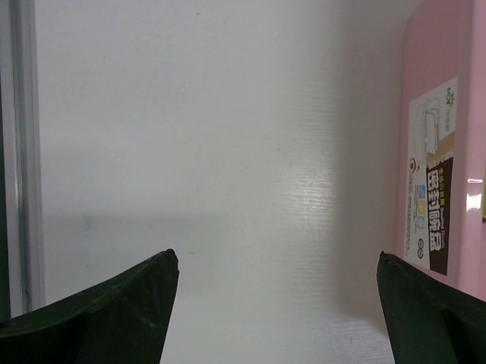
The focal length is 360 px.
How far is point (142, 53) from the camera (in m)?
0.32
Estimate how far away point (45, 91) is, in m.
0.30
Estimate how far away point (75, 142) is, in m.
0.31
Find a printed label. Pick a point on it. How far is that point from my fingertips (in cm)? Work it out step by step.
Where the fingertips would meet: at (278, 261), depth ≈ 14.9 cm
Printed label: at (432, 114), depth ≈ 29.9 cm
Forward = object depth - fingertip depth = 29.9 - 14.9 = 15.0 cm
Right of the fingertips ≈ 12.1 cm
Down from the fingertips ≈ -10.3 cm
Straight-line distance = sqrt(forward^2 + right^2 + down^2) = sqrt(15.0^2 + 12.1^2 + (-10.3)^2) = 21.9 cm
